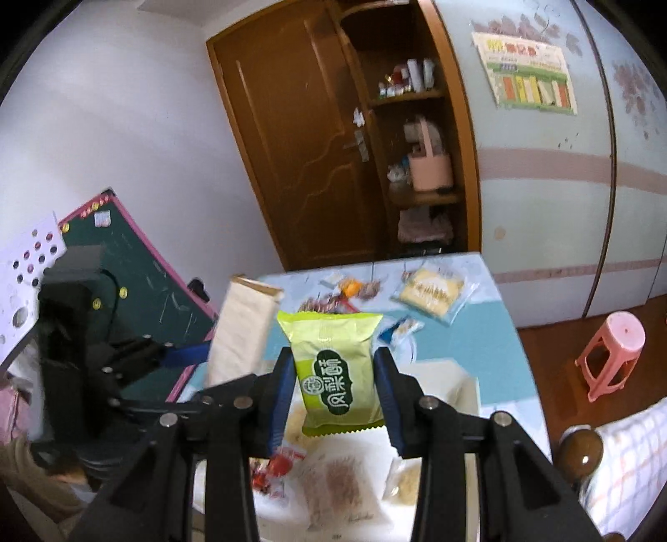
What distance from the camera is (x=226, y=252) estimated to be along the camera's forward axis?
4.630ft

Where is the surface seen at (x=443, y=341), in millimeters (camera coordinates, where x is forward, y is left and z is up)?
(414, -194, -96)

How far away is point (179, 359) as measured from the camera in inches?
6.98

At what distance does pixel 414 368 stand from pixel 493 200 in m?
0.82

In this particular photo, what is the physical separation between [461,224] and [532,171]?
0.39 meters

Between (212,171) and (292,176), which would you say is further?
(292,176)

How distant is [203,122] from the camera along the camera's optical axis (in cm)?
114.9

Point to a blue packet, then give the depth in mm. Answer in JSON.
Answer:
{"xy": [400, 327], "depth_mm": 447}

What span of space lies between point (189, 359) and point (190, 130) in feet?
4.80

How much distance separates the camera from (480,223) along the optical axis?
0.84 meters

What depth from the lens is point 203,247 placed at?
1.23m

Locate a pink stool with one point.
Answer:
(613, 354)

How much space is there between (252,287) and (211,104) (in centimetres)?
170.2

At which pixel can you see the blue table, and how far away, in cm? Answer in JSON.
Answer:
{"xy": [471, 333], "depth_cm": 40.8}

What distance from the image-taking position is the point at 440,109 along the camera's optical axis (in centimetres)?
74.3

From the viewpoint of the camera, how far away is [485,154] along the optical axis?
693 mm

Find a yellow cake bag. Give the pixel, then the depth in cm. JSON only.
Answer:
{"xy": [429, 291], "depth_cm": 48.5}

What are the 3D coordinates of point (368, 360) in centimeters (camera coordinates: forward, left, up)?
(11.0, -1.5, -3.2)

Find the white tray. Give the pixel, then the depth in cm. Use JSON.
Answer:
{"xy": [466, 388], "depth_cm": 26.9}

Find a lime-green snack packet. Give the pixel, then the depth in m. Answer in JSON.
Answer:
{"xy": [334, 367], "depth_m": 0.110}

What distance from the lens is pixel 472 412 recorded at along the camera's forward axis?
0.23 meters

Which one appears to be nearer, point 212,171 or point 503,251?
point 503,251
